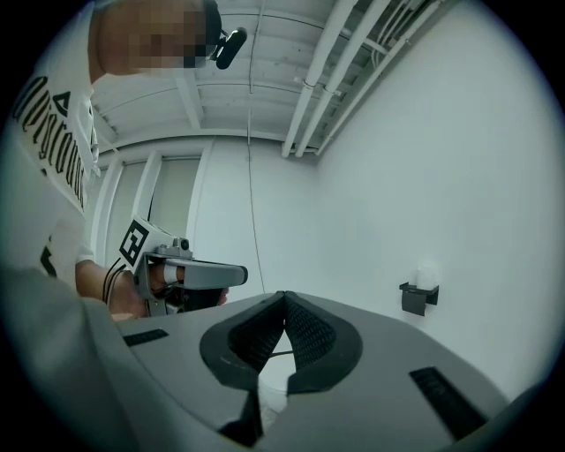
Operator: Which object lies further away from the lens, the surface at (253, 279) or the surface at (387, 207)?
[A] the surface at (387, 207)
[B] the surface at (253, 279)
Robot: [B] the surface at (253, 279)
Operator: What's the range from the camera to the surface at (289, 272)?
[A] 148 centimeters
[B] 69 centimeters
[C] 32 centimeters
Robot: [A] 148 centimeters
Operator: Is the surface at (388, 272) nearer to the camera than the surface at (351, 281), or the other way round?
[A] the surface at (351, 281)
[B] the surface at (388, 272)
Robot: [B] the surface at (388, 272)
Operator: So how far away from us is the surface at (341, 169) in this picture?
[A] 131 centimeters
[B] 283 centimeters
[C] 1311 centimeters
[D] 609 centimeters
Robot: [A] 131 centimeters
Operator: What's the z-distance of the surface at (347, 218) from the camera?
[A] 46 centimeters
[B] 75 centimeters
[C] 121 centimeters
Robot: [C] 121 centimeters
